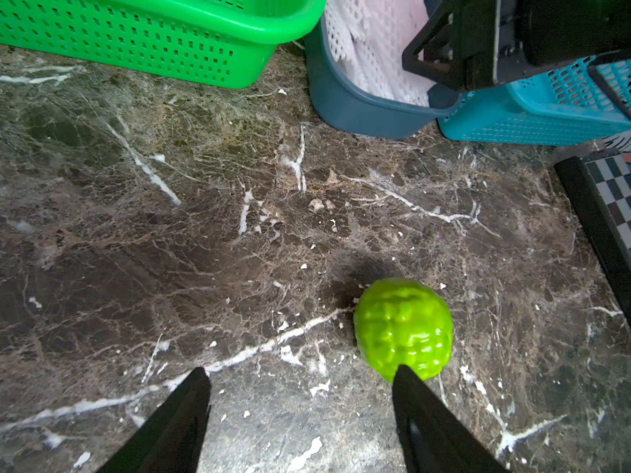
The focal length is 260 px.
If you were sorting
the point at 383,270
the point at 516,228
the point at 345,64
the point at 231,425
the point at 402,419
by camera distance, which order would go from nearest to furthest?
the point at 402,419
the point at 231,425
the point at 345,64
the point at 383,270
the point at 516,228

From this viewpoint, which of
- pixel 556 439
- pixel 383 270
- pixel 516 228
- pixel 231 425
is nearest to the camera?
pixel 231 425

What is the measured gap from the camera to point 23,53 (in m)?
0.190

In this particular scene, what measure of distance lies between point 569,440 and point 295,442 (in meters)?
0.319

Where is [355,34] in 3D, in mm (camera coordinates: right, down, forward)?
(36, -177, 246)

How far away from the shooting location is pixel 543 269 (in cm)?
37.4

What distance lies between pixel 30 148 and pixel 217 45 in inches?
6.05

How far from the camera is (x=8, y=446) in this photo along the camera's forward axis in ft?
0.472

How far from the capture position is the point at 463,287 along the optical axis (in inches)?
12.25

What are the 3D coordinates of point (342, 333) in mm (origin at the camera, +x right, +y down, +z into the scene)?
(23, 81, 241)

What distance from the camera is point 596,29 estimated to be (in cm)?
14.7

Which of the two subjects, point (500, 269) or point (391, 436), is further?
point (500, 269)

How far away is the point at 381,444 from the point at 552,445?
212mm

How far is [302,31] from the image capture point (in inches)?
7.09

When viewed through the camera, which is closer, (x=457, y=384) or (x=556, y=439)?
(x=457, y=384)

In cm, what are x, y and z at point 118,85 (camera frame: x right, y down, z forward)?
(-16.9, -12.1, 21.2)

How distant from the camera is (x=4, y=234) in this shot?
0.533 ft

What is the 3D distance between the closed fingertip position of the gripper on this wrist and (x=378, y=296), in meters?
0.127

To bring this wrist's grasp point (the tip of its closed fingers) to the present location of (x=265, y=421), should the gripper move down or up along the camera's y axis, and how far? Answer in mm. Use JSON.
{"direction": "down", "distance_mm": 82}

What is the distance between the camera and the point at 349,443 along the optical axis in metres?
0.221

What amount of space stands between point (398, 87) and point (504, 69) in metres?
0.109

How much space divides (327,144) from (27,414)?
0.981 feet

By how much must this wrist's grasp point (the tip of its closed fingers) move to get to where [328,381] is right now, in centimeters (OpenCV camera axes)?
(1.6, 6.5, 13.0)

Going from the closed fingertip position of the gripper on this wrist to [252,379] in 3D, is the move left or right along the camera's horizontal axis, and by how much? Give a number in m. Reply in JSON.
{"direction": "left", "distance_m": 0.043}

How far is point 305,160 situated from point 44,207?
21.0 centimetres

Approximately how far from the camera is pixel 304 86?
0.956ft

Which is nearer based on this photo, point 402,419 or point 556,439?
point 402,419
